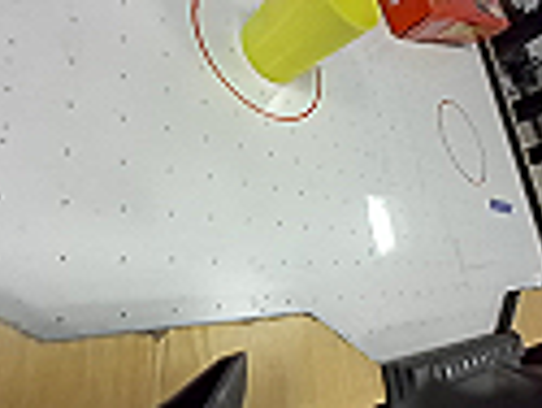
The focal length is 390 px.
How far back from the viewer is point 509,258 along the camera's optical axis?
1.679 feet

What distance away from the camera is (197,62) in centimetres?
27.3

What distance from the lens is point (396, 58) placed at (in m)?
0.484

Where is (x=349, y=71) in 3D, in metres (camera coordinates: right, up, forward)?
(0.081, 0.136, 0.399)

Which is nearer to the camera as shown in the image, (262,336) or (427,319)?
(262,336)

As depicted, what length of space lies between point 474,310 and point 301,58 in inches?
12.58

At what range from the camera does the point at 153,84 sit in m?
0.245

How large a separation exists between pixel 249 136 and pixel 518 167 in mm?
586

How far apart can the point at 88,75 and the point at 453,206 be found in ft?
1.307

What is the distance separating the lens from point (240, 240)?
0.814 ft

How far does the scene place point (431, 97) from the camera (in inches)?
20.33

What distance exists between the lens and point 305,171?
30.8cm

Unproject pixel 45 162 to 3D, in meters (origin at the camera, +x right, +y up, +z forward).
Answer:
(-0.105, 0.019, 0.193)

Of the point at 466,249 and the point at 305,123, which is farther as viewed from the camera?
the point at 466,249

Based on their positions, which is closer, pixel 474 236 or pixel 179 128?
pixel 179 128

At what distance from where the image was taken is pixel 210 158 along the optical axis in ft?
0.834

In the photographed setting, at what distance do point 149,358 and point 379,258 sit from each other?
211mm

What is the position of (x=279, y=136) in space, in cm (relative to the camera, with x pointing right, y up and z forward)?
(0.7, 5.1, 30.1)

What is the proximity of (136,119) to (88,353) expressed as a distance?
0.126 metres

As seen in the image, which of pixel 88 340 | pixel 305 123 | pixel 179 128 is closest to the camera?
pixel 88 340

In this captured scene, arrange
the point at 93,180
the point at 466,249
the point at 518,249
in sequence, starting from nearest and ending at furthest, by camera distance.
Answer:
the point at 93,180
the point at 466,249
the point at 518,249

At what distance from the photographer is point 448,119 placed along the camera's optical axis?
52.9cm

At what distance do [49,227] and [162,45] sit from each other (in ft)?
0.453
